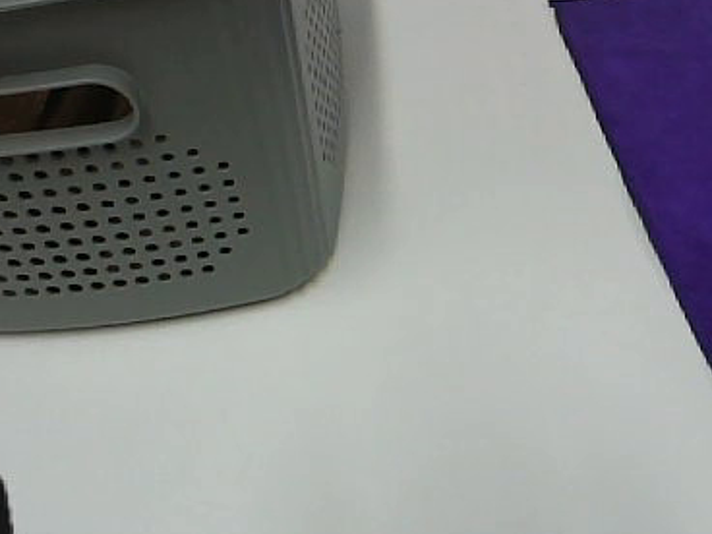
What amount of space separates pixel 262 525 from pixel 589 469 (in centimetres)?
14.3

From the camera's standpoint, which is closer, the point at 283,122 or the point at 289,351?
the point at 283,122

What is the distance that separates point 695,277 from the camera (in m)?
0.472

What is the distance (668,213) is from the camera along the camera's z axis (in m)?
0.502

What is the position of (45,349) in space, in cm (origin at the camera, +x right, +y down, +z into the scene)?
(-15.7, 4.2, 49.3)

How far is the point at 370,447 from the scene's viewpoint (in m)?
0.431

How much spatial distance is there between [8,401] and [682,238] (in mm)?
347

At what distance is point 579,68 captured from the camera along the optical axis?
59.4 centimetres

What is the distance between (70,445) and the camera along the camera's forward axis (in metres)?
0.452

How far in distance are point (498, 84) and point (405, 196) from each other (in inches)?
4.35

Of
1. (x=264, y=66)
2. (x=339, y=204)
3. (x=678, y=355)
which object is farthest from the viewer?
(x=339, y=204)

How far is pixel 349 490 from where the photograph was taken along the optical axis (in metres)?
0.418

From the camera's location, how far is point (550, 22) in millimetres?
628

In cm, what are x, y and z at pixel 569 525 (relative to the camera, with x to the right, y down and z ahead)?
(8.9, 10.8, 39.3)

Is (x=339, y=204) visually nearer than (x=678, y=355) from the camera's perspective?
No

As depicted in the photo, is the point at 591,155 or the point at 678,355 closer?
the point at 678,355

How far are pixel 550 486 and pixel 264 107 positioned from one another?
7.93 inches

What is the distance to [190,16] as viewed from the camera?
35.7 cm

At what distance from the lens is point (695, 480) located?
0.399m

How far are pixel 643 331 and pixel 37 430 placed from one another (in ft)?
0.959

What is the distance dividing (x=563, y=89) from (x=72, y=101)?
0.990 ft

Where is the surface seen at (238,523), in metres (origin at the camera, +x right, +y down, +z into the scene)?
(-0.050, 0.111, 0.414)

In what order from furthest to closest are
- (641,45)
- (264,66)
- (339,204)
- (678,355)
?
(641,45) → (339,204) → (678,355) → (264,66)
